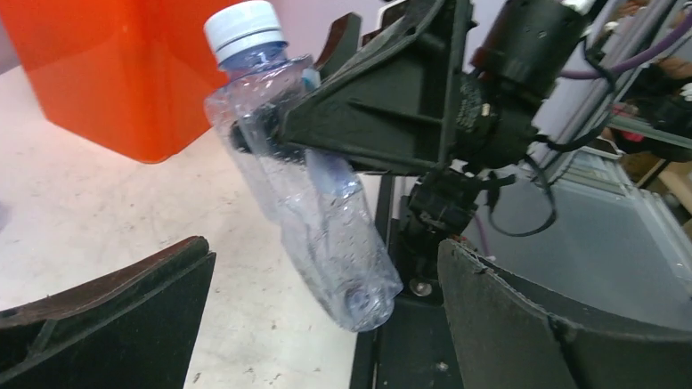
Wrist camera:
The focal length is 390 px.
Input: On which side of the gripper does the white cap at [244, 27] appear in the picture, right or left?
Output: left
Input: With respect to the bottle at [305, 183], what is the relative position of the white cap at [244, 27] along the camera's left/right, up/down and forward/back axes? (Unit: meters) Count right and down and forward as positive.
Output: [-0.024, -0.064, -0.019]
